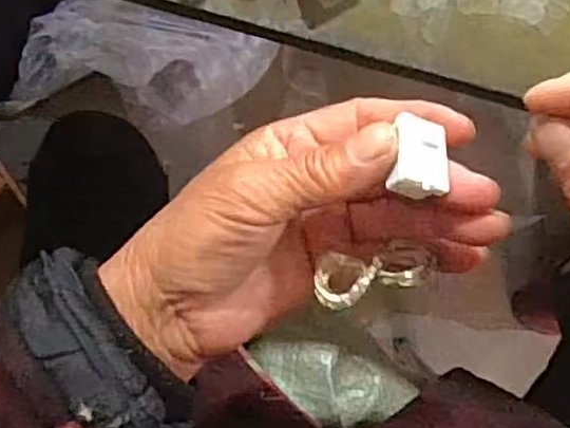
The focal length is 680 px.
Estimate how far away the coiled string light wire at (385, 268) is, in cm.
26.2
